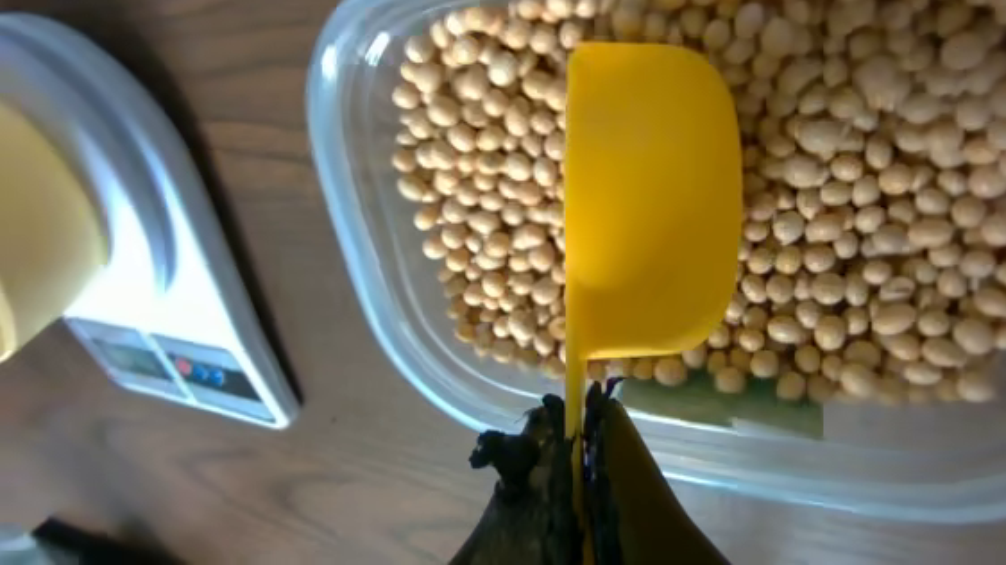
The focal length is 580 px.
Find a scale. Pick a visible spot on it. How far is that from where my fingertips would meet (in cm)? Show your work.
Where the fingertips would meet: pixel (558, 453), depth ≈ 9.5 cm
Scale: pixel (161, 317), depth ≈ 29.7 cm
Forward = object depth - fingertip depth = 29.7 - 9.5 = 20.2 cm
Right of the fingertips ≈ -20.5 cm
Down from the fingertips ≈ 0.5 cm
Total distance = √(forward² + right² + down²) = √(20.2² + (-20.5)² + 0.5²) = 28.8 cm
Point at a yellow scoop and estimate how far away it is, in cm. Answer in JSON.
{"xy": [650, 117], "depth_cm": 10.5}
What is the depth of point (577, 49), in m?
0.109
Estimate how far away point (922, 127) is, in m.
0.116
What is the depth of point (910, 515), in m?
0.113
